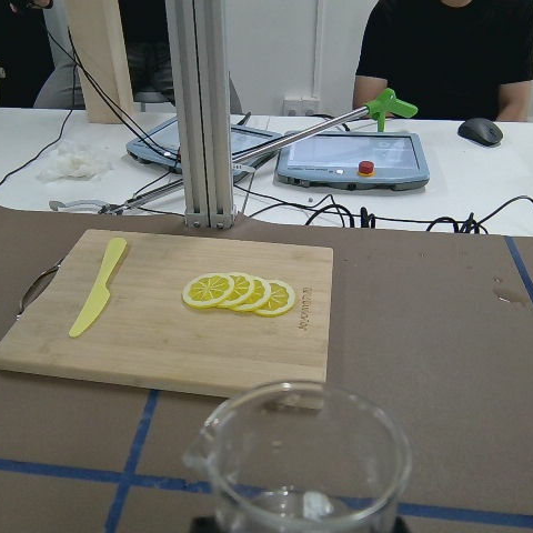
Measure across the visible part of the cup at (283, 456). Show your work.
Physical size ≈ 18.8 cm
Opposite edges: (183, 456), (410, 456)
Size in the image = 410 − 183 = 227 px
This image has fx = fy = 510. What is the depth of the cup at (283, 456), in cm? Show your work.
Distance from the camera = focal length × physical size ÷ size in the image = 510 × 18.8 ÷ 227 = 42.2 cm
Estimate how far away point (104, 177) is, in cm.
107.8
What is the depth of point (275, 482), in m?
0.41
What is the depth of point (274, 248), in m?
0.65
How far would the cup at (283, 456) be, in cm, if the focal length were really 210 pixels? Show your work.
Distance from the camera = focal length × physical size ÷ size in the image = 210 × 18.8 ÷ 227 = 17.4 cm
